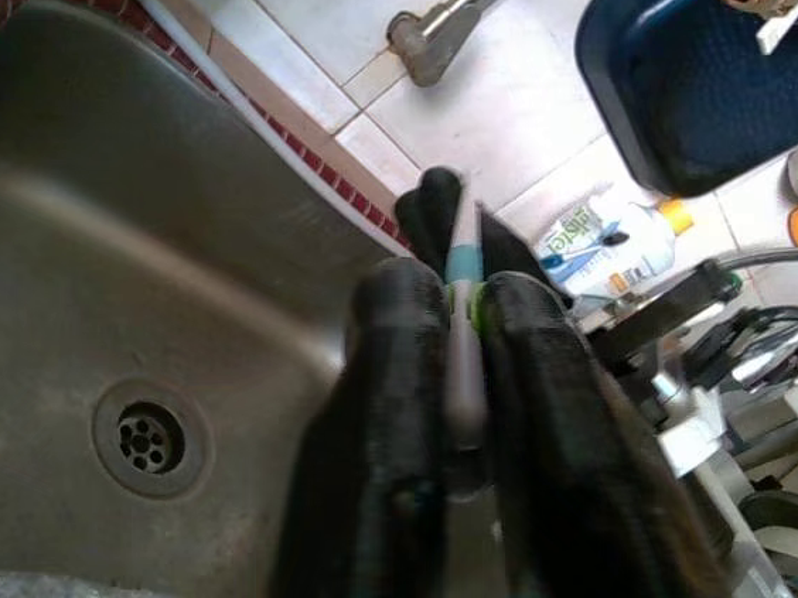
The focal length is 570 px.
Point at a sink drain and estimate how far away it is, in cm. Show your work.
Pixel: (152, 446)
Opposite edges: (93, 422), (207, 457)
Span in pixels = sqrt((207 - 93)^2 + (457 - 422)^2) = 119 px
Actual span: about 8.3 cm
Depth = focal length * actual span / span in pixels = 570 * 8.3 / 119 = 39.8 cm
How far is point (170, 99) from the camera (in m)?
0.370
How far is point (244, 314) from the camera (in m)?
0.503
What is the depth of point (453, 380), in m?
0.081
